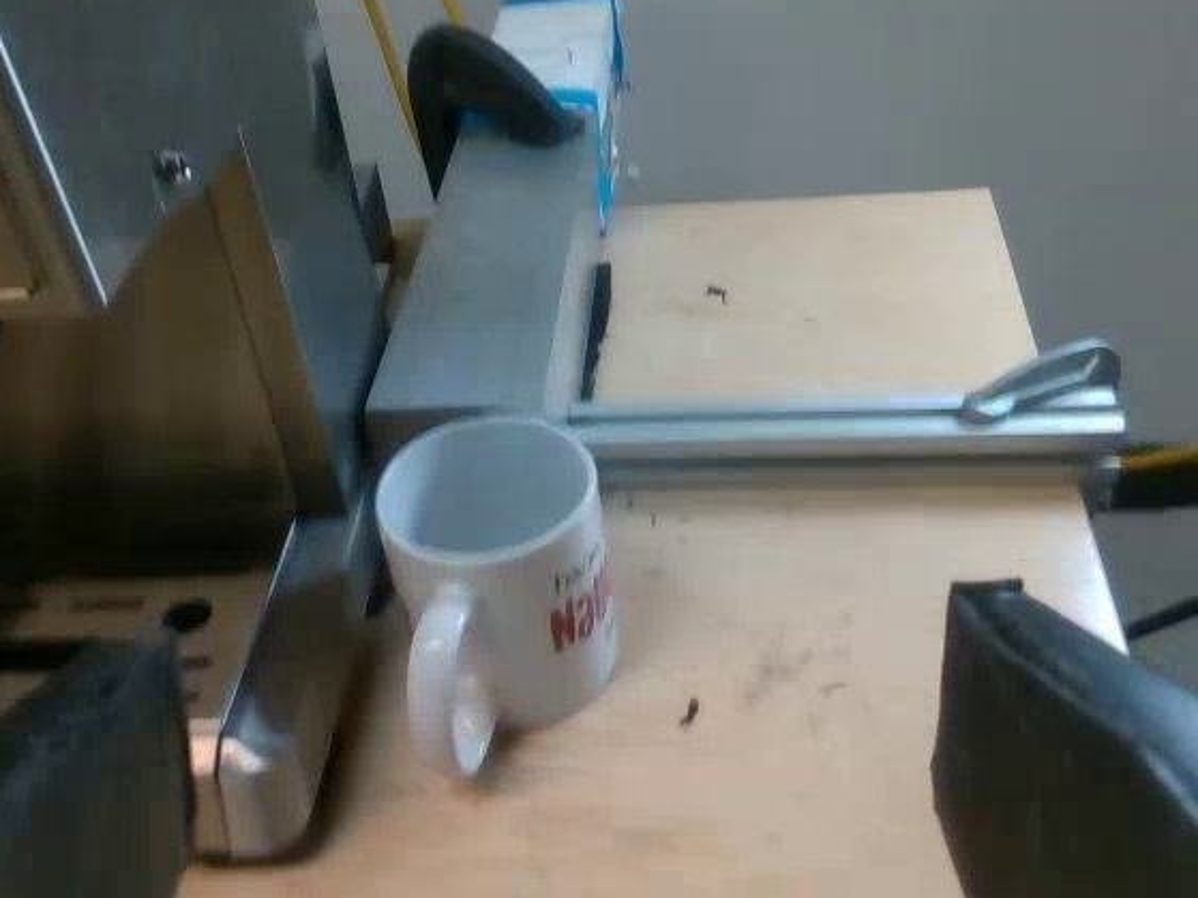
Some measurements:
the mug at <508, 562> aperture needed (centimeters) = 8
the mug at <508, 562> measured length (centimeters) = 12
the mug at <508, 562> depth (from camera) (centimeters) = 44
